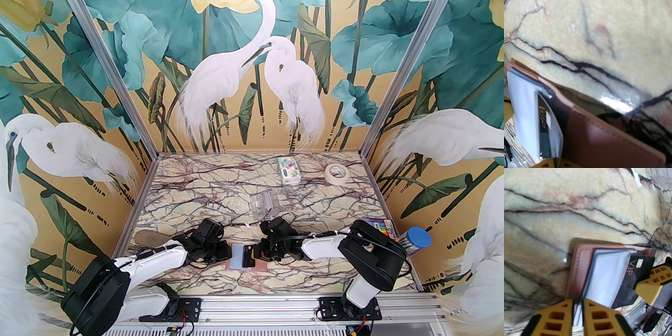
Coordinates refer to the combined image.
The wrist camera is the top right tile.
Distance (the sleeve at pixel (543, 122), point (539, 45)): 6 cm
the sleeve at pixel (543, 122) depth value: 10 cm
real distance point (542, 28) to point (524, 65): 4 cm
range delta point (524, 65) minus point (539, 45): 2 cm
point (549, 111) camera range: 8 cm
depth to point (558, 82): 9 cm
